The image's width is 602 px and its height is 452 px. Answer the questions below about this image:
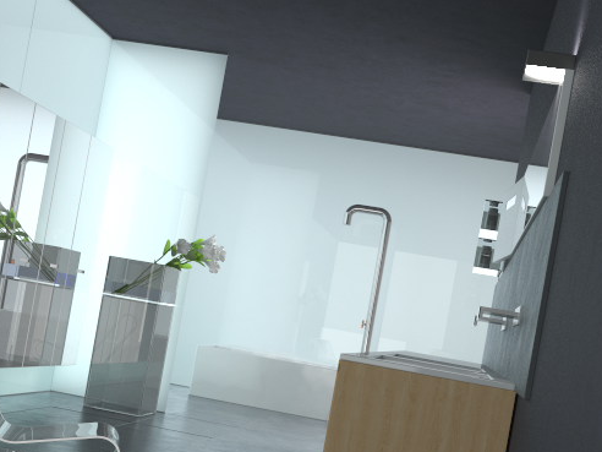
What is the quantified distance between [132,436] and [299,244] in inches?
254

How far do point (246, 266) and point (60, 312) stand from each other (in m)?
5.11

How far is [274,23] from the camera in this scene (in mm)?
9982

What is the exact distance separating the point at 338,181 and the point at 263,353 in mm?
2723

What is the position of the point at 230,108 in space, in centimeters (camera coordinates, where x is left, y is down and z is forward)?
(93, -154, 1449)

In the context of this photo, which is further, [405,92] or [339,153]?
[339,153]

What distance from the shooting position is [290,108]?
45.2 feet

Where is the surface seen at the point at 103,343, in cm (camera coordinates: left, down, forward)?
(192, 114, 1047)

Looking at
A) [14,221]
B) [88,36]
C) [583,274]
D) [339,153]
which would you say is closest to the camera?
[583,274]

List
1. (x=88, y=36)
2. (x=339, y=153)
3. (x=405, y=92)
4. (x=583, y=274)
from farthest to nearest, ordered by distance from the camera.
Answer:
(x=339, y=153)
(x=405, y=92)
(x=88, y=36)
(x=583, y=274)

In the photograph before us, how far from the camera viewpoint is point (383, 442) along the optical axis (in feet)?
14.5

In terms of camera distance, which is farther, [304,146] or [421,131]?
[304,146]

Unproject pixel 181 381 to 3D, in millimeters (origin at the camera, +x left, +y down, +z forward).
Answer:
(1669, 2172, 15025)

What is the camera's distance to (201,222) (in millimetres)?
15241

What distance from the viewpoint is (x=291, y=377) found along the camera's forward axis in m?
13.6

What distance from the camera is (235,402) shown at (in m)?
13.7

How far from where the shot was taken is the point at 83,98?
1109 centimetres

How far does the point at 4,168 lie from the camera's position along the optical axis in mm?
8567

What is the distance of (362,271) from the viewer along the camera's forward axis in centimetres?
1484

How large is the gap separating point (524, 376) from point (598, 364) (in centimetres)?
186

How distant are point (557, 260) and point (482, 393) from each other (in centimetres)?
96

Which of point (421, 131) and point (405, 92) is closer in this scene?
point (405, 92)

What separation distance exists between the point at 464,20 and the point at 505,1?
66 cm
